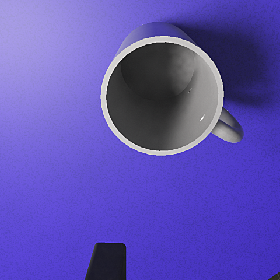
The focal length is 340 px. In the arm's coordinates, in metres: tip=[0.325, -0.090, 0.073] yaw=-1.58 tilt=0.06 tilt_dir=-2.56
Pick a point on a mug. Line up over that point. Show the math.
Mug: at (165, 92)
Going straight down, the gripper lands at: (188, 145)
Gap right in the image ≈ -0.009 m
Gap up in the image ≈ 0.004 m
Image right, in the arm's axes = (cos(yaw), sin(yaw)) = (cos(-1.58), sin(-1.58)) = (-0.009, -1.000)
Image up, in the arm's axes = (-sin(yaw), cos(yaw)) = (1.000, -0.009)
Move = gap right × image right + gap up × image up = -0.009 × (-0.009, -1.000) + 0.004 × (1.000, -0.009) = (0.004, 0.009) m
New position = tip + move = (0.325, -0.090) + (0.004, 0.009) = (0.329, -0.081) m
Distance to move = √(0.004² + 0.009²) = 0.010 m
Lined up already (within 0.02 m)? 0.010 < 0.02, so yes
